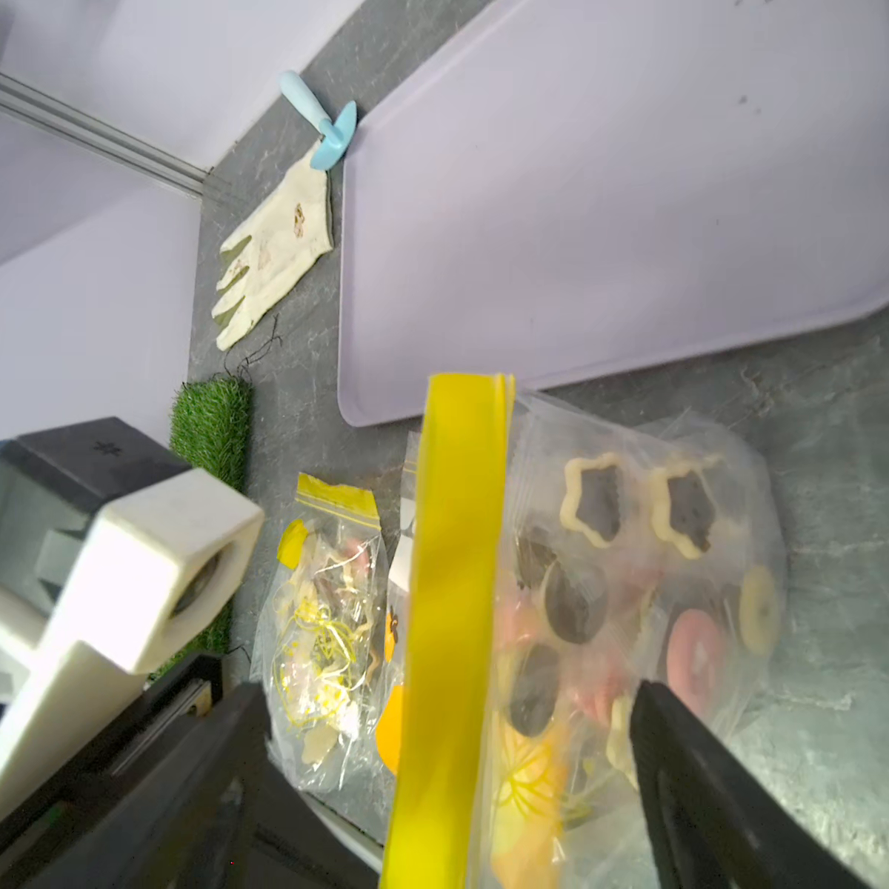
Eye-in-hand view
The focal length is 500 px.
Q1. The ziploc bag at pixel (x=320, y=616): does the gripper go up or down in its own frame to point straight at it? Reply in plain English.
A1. For pointing at the ziploc bag at pixel (x=320, y=616), the required vertical shift in the gripper frame is down.

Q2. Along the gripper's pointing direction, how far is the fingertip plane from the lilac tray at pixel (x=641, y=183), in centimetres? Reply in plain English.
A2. Along the tool axis, the lilac tray at pixel (x=641, y=183) sits beyond the tool tip by 24.1 centimetres.

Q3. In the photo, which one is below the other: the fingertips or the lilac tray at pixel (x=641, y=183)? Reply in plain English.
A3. In the photo, the fingertips are below the lilac tray at pixel (x=641, y=183).

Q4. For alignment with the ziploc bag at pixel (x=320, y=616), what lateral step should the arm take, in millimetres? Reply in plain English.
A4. Compared with the fingertips, the ziploc bag at pixel (x=320, y=616) sits off to the side by 95 millimetres to the left.

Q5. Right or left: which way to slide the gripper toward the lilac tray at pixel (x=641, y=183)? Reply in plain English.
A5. Relative to the gripper, the lilac tray at pixel (x=641, y=183) is on the right.

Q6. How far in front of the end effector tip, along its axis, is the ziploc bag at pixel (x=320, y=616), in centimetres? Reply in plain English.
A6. In the pointing direction, the distance still to close between the jaws and the ziploc bag at pixel (x=320, y=616) is 21.4 centimetres.

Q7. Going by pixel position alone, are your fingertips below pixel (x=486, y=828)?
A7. No.

